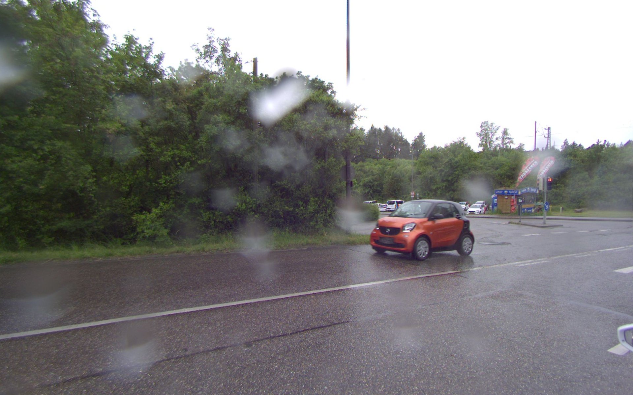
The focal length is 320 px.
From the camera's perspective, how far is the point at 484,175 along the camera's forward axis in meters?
60.4

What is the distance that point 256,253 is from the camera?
373 inches

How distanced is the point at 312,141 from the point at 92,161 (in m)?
7.00

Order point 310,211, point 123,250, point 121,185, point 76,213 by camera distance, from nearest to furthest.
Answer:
1. point 123,250
2. point 121,185
3. point 76,213
4. point 310,211

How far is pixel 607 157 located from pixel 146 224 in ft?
232

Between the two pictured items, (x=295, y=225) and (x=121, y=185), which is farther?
(x=295, y=225)

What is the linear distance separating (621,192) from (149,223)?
6223 cm

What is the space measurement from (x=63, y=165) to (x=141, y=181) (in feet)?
7.08

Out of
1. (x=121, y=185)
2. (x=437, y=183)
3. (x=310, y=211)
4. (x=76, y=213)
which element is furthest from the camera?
(x=437, y=183)

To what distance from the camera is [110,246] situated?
341 inches

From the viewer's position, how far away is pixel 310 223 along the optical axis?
446 inches

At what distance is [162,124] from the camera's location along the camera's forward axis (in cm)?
909

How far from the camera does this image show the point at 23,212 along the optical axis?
8.16m

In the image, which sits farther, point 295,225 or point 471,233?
point 295,225

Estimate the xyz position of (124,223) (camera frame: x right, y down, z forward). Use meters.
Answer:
(-5.58, 0.64, 9.30)

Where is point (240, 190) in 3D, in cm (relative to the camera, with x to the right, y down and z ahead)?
(-247, -30, 1022)

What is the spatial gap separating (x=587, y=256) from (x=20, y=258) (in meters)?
13.7

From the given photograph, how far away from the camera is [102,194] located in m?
8.96

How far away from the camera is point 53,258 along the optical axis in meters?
6.92

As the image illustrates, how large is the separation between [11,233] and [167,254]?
367 cm

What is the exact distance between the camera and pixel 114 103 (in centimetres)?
850

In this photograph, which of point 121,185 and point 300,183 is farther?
point 300,183

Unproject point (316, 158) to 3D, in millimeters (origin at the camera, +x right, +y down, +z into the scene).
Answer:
(-109, -1462, 12004)
